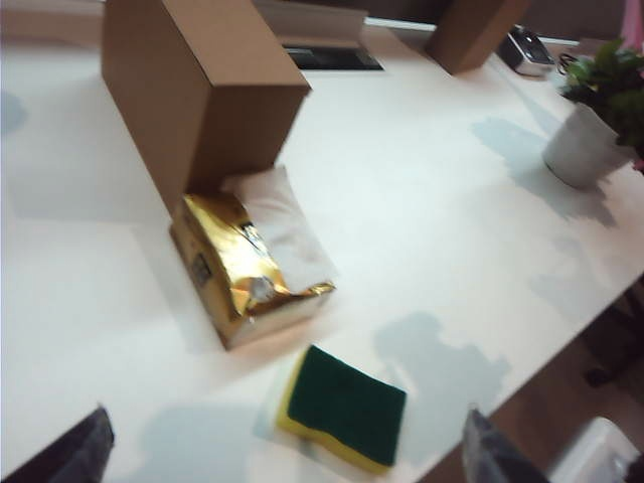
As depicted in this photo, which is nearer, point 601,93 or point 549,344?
point 549,344

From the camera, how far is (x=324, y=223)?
549 millimetres

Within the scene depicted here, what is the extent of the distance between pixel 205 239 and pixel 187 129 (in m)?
0.09

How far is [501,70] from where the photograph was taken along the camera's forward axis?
1151 millimetres

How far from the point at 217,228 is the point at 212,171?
54 millimetres

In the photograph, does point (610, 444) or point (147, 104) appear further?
point (610, 444)

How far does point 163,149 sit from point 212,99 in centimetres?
11.4

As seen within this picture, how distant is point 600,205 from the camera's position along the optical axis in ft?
3.05

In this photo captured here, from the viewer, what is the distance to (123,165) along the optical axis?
0.47m

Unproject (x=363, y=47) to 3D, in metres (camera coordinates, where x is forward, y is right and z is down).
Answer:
(0.889, 0.064, -0.378)

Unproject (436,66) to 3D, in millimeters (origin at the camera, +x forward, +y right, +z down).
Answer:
(987, 227, -379)

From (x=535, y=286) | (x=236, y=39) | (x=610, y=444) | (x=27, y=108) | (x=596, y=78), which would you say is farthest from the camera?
(x=596, y=78)

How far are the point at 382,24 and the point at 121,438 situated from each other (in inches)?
37.02

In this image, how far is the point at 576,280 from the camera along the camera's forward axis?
0.72m

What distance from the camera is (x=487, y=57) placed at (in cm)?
106.5

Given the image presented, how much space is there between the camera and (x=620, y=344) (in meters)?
2.15

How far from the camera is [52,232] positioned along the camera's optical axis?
0.40m
